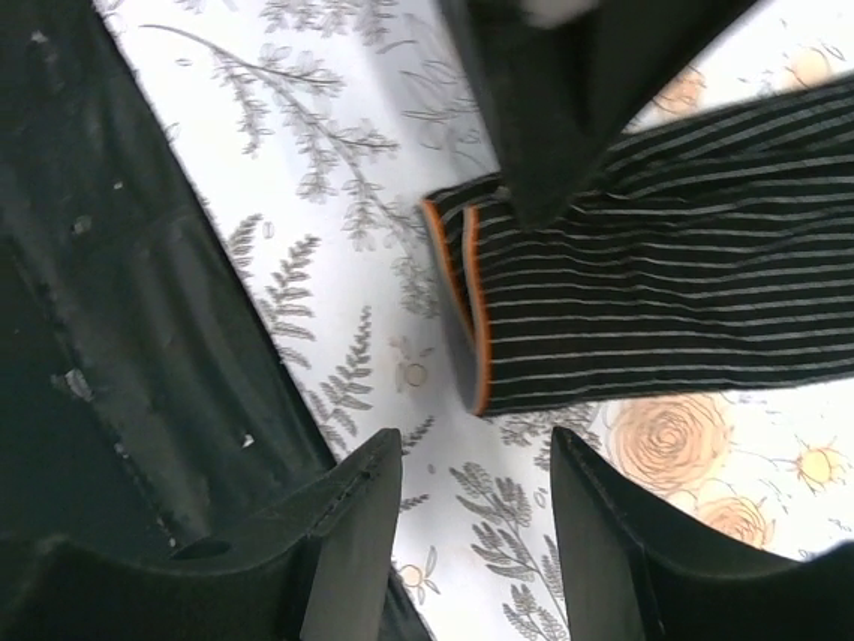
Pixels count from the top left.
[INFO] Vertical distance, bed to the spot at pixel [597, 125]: 1.9 inches
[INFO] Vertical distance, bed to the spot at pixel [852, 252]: 0.6 inches
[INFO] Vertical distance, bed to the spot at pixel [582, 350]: 1.0 inches
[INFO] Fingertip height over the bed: 2.1 inches
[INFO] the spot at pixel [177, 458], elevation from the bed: 0.0 inches
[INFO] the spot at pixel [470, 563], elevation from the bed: 0.0 inches
